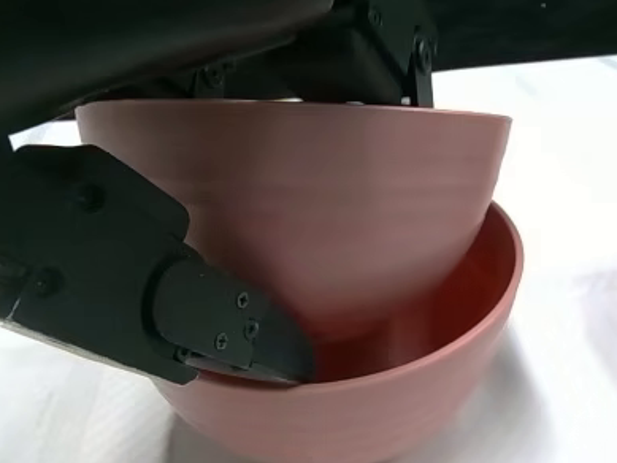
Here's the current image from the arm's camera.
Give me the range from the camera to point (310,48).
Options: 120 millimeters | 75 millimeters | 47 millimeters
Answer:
120 millimeters
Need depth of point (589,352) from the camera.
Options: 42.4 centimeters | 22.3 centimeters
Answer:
22.3 centimeters
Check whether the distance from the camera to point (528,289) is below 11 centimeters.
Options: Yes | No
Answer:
No
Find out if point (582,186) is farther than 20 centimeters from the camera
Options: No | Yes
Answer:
Yes
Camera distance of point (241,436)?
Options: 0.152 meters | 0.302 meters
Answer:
0.152 meters
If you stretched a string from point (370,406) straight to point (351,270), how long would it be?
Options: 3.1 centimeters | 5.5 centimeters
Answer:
3.1 centimeters
